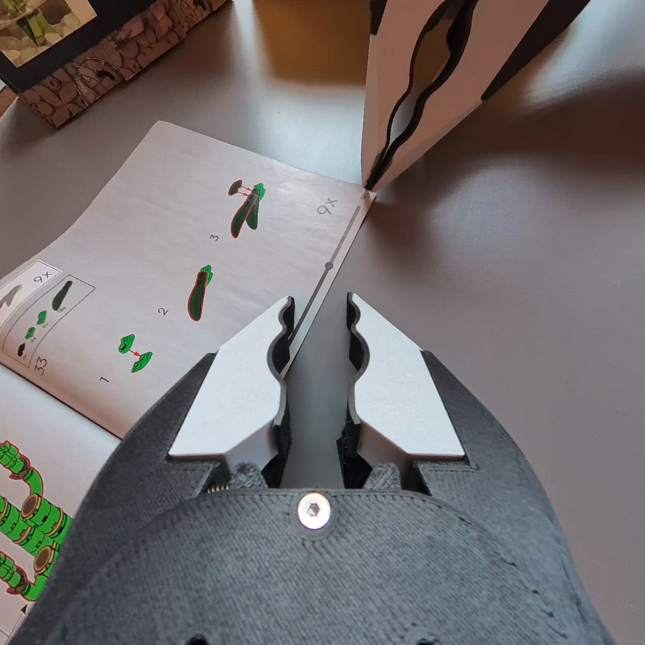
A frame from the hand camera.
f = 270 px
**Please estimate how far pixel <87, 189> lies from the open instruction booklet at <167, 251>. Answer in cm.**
8.4 centimeters.

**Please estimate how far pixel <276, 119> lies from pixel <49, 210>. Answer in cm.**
17.0 centimeters.

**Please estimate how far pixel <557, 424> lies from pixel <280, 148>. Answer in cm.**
23.1 centimeters.

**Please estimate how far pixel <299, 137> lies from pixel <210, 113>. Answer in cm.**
7.3 centimeters.

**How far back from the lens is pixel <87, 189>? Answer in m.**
0.189 meters.

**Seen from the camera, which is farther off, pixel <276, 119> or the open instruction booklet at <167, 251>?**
Pixel <276, 119>.

